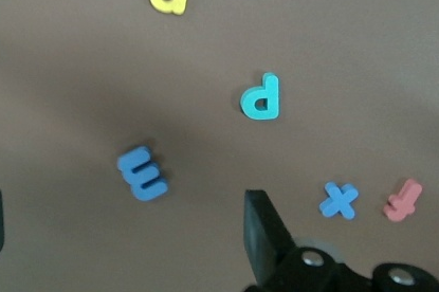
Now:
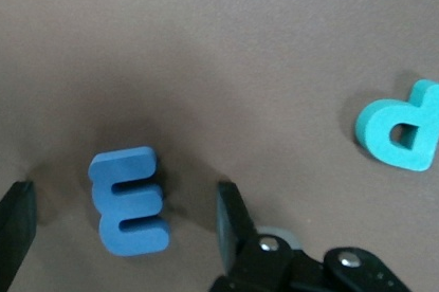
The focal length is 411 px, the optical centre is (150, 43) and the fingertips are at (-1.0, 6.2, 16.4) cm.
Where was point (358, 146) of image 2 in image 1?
[243, 114]
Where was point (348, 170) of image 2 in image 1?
[243, 127]
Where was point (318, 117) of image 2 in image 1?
[221, 106]
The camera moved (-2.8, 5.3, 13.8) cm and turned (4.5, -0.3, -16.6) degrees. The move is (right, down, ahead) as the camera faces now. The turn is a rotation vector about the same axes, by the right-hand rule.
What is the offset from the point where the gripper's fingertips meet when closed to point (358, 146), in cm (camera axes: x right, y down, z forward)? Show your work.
Same point in image 1: (243, 114)
Lens distortion: small
Without the rotation = (243, 114) rotated by (-4.5, 0.3, 16.6) degrees = (218, 172)
Parallax in x = 218 − 358 = -140 px
Pixels from centre = 218 − 150 = 68 px
Depth = (focal length × move right − pixels from centre × move ahead) ÷ parallax = (411 × (-2.8) − 68 × 13.8) ÷ (-140) = (-1150.8 − 938.4) ÷ (-140) = -2089.2 ÷ (-140) = 14.9 cm
Right of the camera = (x − centre x) × depth ÷ focal length = (358 − 150) × 14.9 ÷ 411 = 7.5 cm
Down from the camera = (y − centre y) × depth ÷ focal length = (146 − 43) × 14.9 ÷ 411 = 3.7 cm
From the fingertips = (right, down, depth) − fingertips = (7.5, 3.7, 14.9) − (-1.0, 6.2, 16.4) = (8.5, -2.5, -1.5) cm
Between the fingers? no
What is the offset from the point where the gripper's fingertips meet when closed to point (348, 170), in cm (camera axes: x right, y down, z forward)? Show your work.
Same point in image 1: (243, 127)
Lens distortion: small
Without the rotation = (243, 127) rotated by (-4.5, 0.3, 16.6) degrees = (214, 185)
Parallax in x = 214 − 348 = -134 px
Pixels from centre = 214 − 150 = 64 px
Depth = (focal length × move right − pixels from centre × move ahead) ÷ parallax = (411 × (-2.8) − 64 × 13.8) ÷ (-134) = (-1150.8 − 883.2) ÷ (-134) = -2034 ÷ (-134) = 15.2 cm
Right of the camera = (x − centre x) × depth ÷ focal length = (348 − 150) × 15.2 ÷ 411 = 7.3 cm
Down from the camera = (y − centre y) × depth ÷ focal length = (170 − 43) × 15.2 ÷ 411 = 4.7 cm
From the fingertips = (right, down, depth) − fingertips = (7.3, 4.7, 15.2) − (-1.0, 6.2, 16.4) = (8.3, -1.5, -1.2) cm
Between the fingers? no
